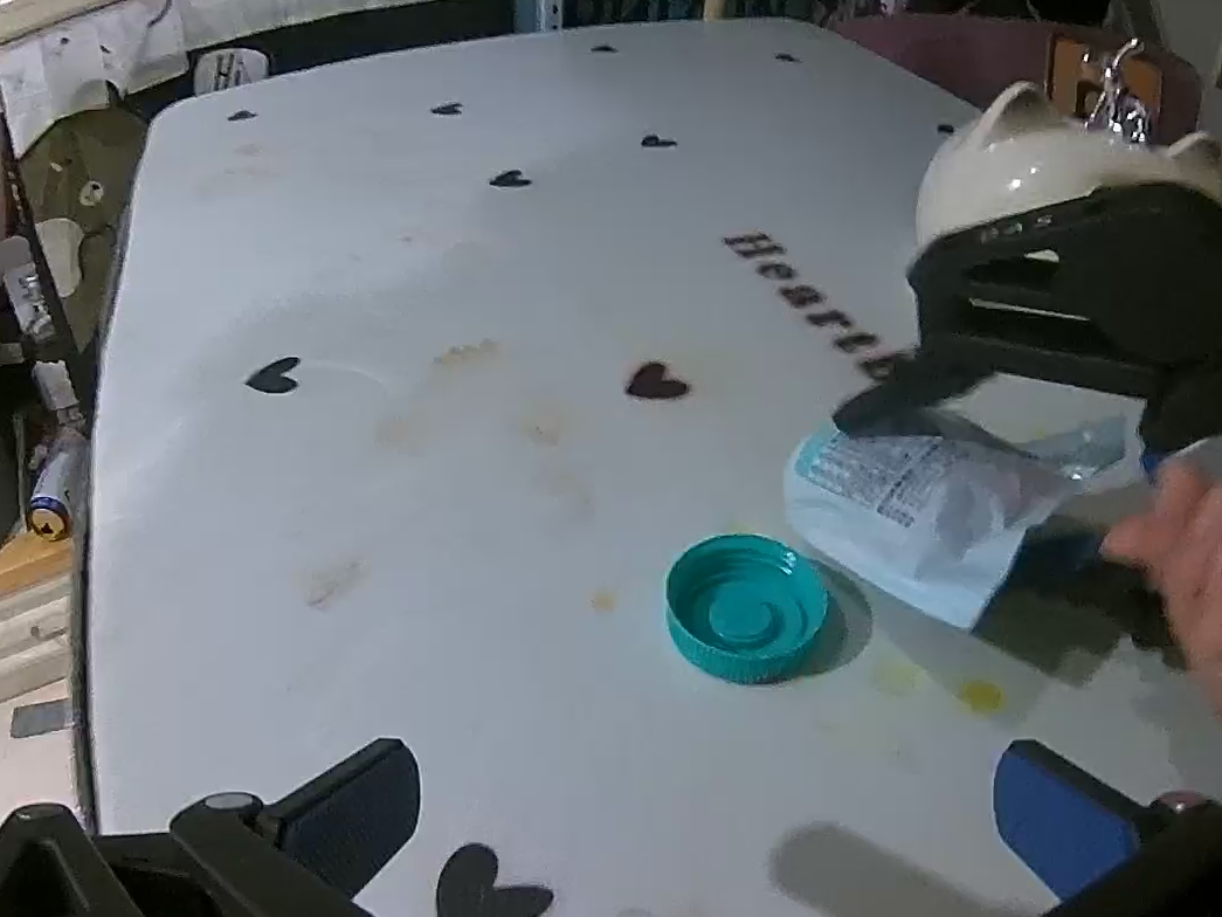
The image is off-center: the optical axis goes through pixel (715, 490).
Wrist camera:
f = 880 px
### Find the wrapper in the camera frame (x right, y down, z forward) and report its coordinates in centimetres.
(6.2, -1.3, 24.4)

